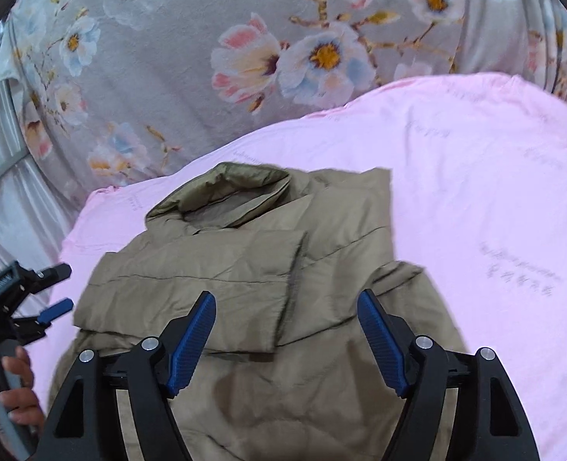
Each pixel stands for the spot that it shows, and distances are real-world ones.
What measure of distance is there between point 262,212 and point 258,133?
317 mm

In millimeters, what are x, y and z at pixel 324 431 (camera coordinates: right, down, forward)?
(24, 121, 106)

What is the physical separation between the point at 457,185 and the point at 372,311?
22.9 centimetres

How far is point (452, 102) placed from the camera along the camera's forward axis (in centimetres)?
35.6

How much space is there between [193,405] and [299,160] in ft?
1.198

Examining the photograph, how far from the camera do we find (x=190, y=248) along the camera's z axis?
245 millimetres

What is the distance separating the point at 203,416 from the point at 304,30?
59.9 cm

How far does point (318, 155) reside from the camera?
1.230 ft

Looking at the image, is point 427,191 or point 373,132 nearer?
point 427,191

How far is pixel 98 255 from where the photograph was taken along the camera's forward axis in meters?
0.456

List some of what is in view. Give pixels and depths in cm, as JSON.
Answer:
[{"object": "pink sheet", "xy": [479, 205], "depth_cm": 19.3}, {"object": "olive quilted jacket", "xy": [324, 380], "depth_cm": 13.3}, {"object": "grey floral bedcover", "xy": [168, 70], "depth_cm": 41.0}]

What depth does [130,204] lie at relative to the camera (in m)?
0.552

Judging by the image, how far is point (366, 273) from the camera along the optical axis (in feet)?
0.541

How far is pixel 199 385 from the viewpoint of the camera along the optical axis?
15.0cm

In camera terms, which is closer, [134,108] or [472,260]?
[472,260]

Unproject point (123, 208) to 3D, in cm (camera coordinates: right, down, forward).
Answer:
(-43.3, -6.0, 54.7)

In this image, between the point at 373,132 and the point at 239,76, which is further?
the point at 239,76

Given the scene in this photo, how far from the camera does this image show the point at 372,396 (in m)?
0.113
